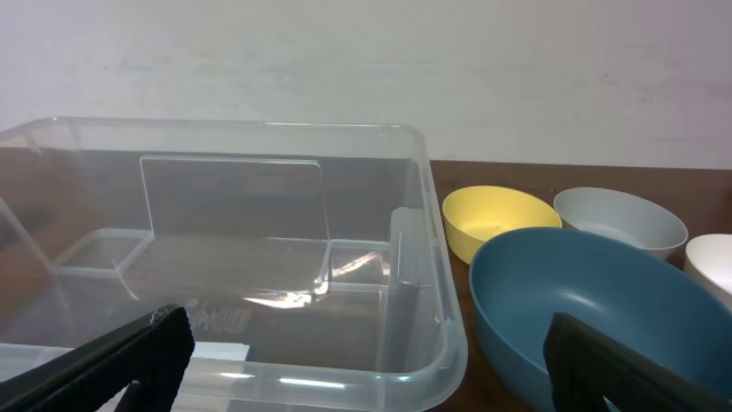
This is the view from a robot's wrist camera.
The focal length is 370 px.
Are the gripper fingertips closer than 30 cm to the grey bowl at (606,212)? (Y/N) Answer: N
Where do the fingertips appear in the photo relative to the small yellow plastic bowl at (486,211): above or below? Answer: Below
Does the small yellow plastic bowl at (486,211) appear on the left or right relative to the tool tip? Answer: Right
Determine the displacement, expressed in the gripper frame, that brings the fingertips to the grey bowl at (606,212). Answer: 28.7 cm right, then 11.9 cm down, then 32.4 cm forward
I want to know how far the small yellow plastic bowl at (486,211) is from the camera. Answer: 45.3 cm
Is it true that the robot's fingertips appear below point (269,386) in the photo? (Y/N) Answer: N
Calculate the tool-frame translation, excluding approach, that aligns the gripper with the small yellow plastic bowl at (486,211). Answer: 14.9 cm right, then 12.4 cm down
